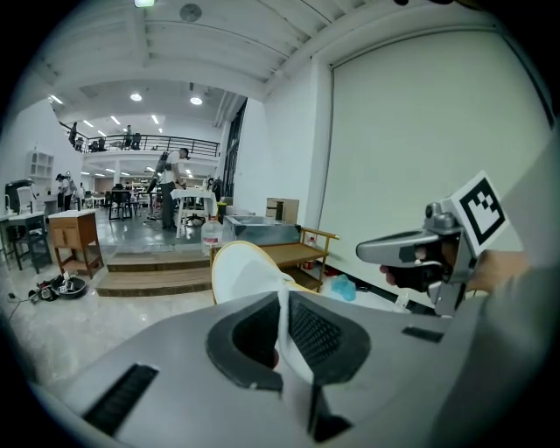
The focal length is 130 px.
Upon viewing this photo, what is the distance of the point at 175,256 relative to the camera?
4.544 feet

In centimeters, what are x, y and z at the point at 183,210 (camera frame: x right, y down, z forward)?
(-149.1, -19.9, 174.9)

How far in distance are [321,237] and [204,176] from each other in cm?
687.1

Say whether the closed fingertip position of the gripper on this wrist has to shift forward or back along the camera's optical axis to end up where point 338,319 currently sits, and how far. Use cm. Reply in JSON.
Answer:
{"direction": "back", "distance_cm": 5.1}

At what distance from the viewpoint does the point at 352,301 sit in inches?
28.76

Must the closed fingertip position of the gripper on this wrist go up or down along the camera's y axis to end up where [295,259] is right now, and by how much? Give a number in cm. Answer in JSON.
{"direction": "down", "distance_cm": 13.8}

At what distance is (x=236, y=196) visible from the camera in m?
2.773

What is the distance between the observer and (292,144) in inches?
46.55

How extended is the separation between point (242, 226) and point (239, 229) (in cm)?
3.0

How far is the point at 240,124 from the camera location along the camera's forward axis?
13.708ft

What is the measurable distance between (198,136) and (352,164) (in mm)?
7355

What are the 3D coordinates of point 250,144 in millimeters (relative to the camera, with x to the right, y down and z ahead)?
(-550, -1439, 2173)

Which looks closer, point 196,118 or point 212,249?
point 212,249

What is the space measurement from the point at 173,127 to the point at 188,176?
2.601 m

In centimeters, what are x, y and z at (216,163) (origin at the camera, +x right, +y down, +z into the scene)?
(-331.7, -311.7, 608.4)

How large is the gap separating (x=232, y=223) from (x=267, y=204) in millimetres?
796

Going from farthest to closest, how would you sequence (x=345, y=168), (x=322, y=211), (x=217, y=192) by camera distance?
(x=217, y=192), (x=322, y=211), (x=345, y=168)

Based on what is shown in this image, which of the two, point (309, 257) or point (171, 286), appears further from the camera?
point (171, 286)

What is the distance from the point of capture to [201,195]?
179.8 centimetres

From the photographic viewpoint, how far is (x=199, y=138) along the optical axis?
5.235 meters

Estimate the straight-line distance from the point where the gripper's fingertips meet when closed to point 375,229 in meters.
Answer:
0.899

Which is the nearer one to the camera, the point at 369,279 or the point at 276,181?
the point at 369,279

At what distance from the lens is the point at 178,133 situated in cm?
460.8

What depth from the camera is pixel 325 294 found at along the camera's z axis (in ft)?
2.801

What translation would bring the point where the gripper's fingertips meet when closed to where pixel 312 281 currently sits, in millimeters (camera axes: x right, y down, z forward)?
(216, 354, 758)

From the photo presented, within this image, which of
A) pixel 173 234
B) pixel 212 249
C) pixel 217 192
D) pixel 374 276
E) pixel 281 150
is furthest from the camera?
pixel 217 192

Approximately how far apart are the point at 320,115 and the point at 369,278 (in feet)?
4.493
